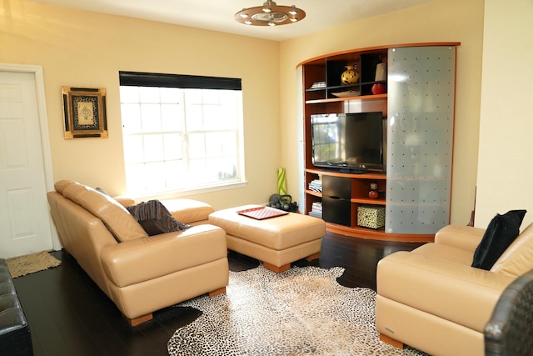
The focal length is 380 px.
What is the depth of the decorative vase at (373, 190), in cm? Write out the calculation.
Opposite edges: (373, 183), (373, 199)
Actual size: about 20.1 cm
Size in the image = 199 - 183 = 16 px
Depth = focal length * actual size / size in the image = 380 * 20.1 / 16 = 477.4 cm
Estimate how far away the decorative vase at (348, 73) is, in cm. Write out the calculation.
Opposite edges: (350, 65), (350, 84)
Actual size: about 24.9 cm
Size in the image = 84 - 65 = 19 px
Depth = focal length * actual size / size in the image = 380 * 24.9 / 19 = 498.0 cm
